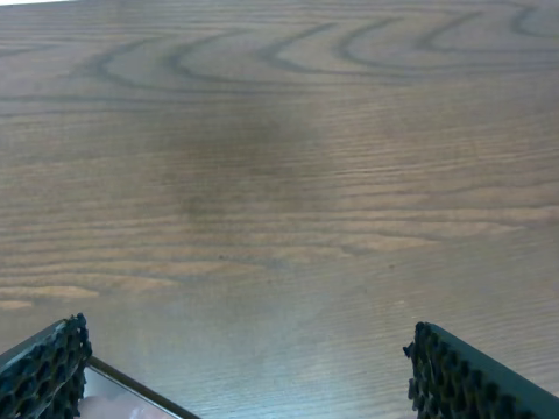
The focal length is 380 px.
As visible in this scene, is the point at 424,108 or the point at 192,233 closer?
the point at 192,233

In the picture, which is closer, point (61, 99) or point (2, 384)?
point (2, 384)

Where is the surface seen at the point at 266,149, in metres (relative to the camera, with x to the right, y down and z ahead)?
(-0.015, -0.065, 0.414)

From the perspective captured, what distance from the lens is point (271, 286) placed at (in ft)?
1.23

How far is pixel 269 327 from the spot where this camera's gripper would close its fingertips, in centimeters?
28.0

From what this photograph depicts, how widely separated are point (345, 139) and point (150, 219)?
0.23 metres

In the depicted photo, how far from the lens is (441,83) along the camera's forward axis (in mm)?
469

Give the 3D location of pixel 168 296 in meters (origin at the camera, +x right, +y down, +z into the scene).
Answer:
(-0.107, 0.083, 0.359)

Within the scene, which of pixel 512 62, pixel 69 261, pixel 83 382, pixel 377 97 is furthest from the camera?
pixel 512 62

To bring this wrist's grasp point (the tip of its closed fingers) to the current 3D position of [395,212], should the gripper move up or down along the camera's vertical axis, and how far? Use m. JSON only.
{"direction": "up", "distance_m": 0.031}

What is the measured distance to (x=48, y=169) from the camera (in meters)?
0.38

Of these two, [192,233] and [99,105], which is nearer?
[192,233]

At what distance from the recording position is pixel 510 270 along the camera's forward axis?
410 mm

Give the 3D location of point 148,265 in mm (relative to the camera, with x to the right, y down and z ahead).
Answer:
(-129, 55, 364)

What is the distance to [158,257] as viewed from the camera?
14.46 inches

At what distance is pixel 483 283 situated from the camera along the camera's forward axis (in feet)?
1.32

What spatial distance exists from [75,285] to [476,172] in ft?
1.45

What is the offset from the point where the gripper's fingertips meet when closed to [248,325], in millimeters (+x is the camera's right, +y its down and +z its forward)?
(-24, 77, 266)

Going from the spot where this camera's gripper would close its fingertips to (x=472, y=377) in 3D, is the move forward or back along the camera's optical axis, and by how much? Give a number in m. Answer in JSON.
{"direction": "back", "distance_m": 0.023}

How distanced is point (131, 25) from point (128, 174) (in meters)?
0.19

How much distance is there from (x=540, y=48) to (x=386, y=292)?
1.280 ft

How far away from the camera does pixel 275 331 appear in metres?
0.36

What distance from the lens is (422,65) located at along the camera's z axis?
472 millimetres

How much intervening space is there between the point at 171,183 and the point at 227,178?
0.06m

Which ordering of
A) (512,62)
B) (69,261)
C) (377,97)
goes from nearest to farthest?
(69,261) < (377,97) < (512,62)

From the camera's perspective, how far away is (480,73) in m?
0.48
